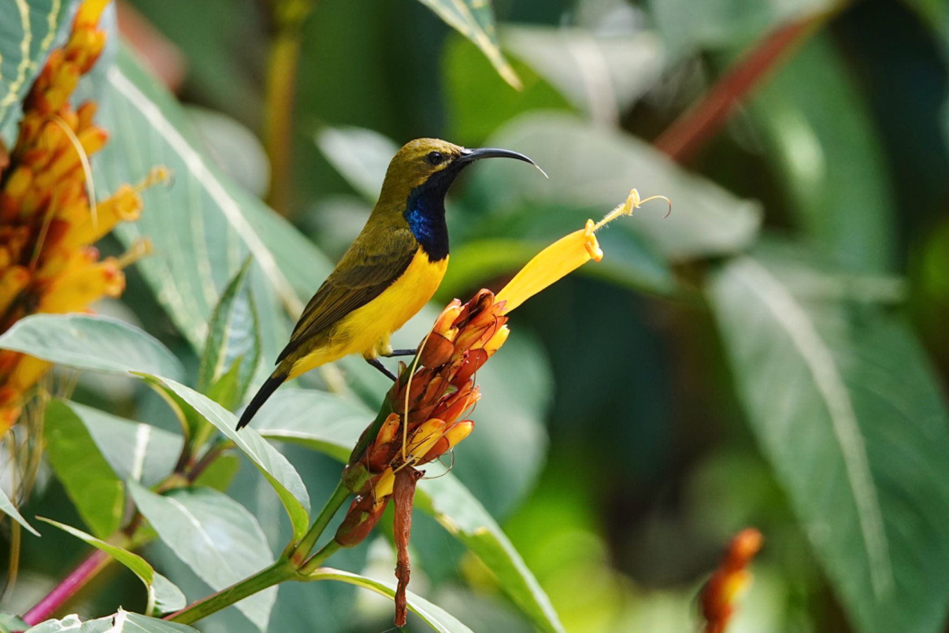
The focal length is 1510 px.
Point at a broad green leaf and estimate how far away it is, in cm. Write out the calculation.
Location: (198, 214)
Edges: (106, 72), (286, 340)
Size in pixels = √((286 − 106)² + (340 − 72)²) = 323 px
Real size ≈ 11.0 cm
Distance = focal length × real size ÷ size in pixels = 1510 × 11.0 ÷ 323 = 51.4 cm
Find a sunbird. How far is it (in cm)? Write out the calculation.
Location: (380, 267)
Edges: (243, 426), (462, 147)
Size in pixels = √((462 − 243)² + (426 − 147)²) = 355 px
Real size ≈ 8.8 cm
Distance = focal length × real size ÷ size in pixels = 1510 × 8.8 ÷ 355 = 37.4 cm
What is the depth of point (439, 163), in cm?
38.3
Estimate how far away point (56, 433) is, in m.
0.396
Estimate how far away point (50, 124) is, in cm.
36.8
